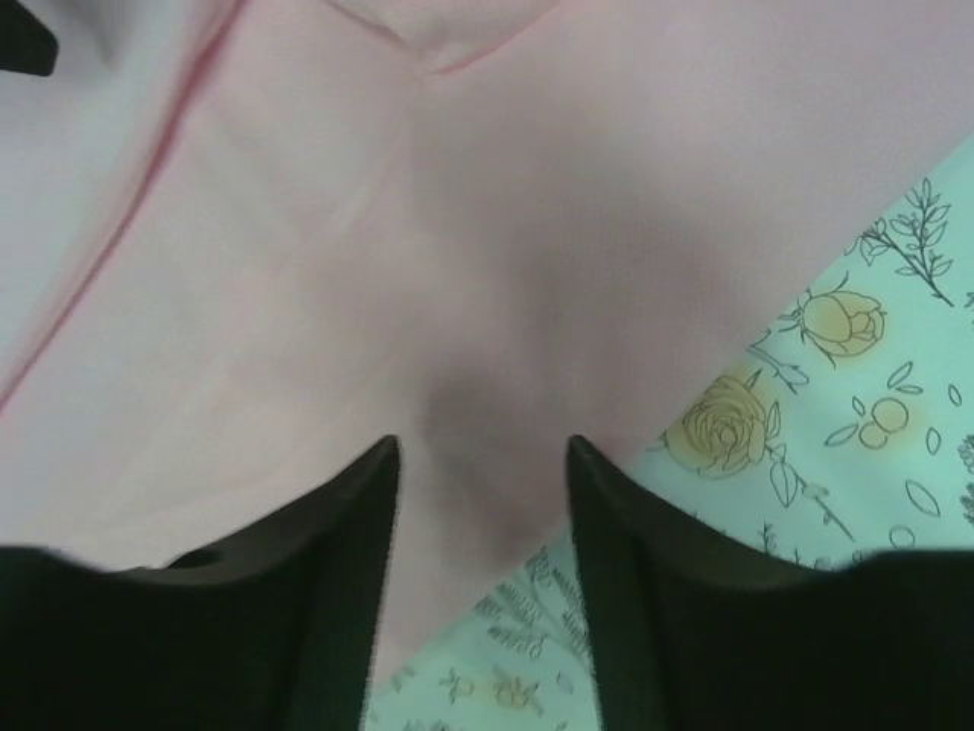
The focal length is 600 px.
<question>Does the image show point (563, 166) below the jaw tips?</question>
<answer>no</answer>
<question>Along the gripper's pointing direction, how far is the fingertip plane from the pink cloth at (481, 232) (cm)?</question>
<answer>5</answer>
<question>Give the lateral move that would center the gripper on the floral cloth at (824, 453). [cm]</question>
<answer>right by 9</answer>
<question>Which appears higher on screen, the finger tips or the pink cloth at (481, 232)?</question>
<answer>the pink cloth at (481, 232)</answer>
